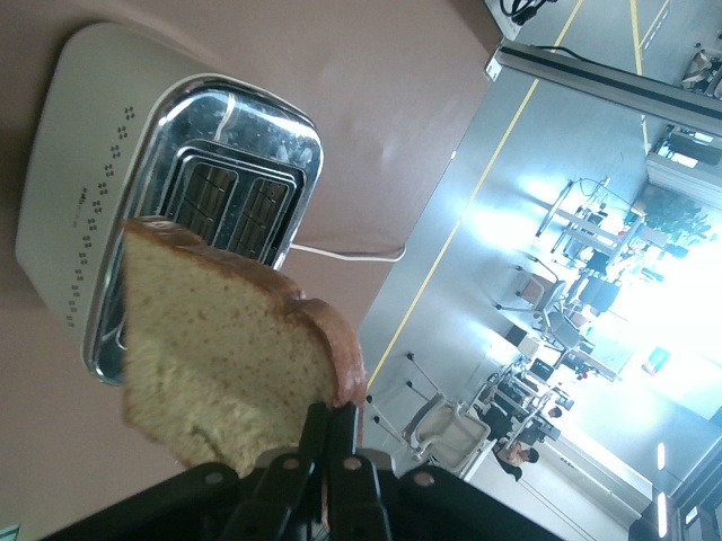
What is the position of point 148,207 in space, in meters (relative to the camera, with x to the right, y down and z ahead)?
(-0.139, -0.042, 0.280)

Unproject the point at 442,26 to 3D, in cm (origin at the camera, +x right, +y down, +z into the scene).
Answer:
(12.2, -38.0, 67.0)

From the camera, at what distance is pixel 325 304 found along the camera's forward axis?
168mm

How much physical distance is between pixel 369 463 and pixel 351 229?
669 mm

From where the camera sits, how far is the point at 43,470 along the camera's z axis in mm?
553

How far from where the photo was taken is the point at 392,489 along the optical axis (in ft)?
0.370

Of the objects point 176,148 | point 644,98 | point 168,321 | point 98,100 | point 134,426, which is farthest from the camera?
point 644,98

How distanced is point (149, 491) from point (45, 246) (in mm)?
321

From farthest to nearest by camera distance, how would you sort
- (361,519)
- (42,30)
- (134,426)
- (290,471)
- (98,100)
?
(42,30) → (98,100) → (134,426) → (290,471) → (361,519)

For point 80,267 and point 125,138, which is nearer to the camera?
point 125,138

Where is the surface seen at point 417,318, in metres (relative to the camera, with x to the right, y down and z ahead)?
(0.398, 0.339, 3.221)

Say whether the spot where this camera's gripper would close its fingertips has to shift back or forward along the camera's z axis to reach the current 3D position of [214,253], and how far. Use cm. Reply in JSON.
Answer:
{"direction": "forward", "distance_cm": 3.6}

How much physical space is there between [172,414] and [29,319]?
33.5 cm

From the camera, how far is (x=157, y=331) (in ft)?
0.702

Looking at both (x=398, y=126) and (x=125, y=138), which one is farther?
(x=398, y=126)

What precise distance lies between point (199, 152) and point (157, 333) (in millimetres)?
130

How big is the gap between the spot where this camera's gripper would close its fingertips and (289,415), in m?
0.020

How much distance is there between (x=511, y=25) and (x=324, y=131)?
1.429 feet

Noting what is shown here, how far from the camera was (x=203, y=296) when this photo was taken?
0.628 feet

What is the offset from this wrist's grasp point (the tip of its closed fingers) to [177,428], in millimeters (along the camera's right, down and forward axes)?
(-81, 18, 50)

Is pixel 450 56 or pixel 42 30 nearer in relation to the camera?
pixel 42 30

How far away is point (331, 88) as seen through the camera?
576 millimetres

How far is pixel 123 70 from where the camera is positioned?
291 mm

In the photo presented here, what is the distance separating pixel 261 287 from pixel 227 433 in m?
0.070

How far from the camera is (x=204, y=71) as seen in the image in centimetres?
27.9

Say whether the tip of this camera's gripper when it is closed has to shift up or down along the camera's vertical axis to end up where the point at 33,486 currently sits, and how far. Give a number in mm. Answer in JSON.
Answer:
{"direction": "down", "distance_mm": 214}

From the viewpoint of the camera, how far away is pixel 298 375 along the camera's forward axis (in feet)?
0.540
